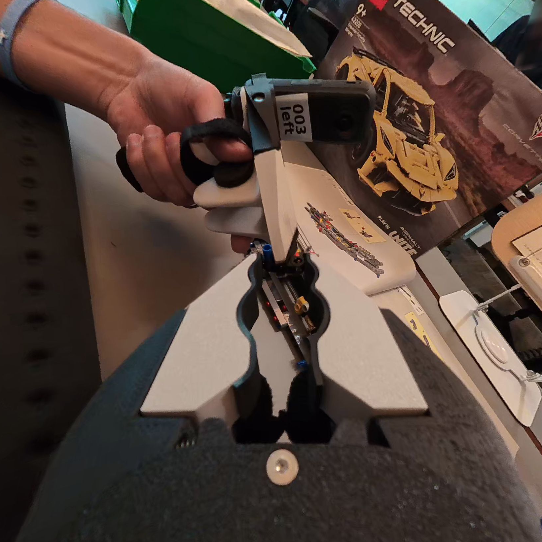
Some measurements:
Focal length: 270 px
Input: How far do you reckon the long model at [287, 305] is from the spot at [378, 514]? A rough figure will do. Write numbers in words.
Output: two hundred twenty-seven millimetres
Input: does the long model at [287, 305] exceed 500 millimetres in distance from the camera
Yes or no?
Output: no
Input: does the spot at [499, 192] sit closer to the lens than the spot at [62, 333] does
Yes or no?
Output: no
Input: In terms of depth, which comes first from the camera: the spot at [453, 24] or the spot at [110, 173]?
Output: the spot at [110, 173]
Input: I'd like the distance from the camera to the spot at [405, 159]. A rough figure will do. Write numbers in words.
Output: four hundred thirty millimetres
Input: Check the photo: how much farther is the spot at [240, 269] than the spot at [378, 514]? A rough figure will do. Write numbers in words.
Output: seventy-seven millimetres
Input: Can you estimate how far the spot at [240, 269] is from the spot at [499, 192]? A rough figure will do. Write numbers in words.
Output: four hundred twenty-two millimetres
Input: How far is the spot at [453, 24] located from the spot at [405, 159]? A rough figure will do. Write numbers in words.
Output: one hundred sixty-seven millimetres
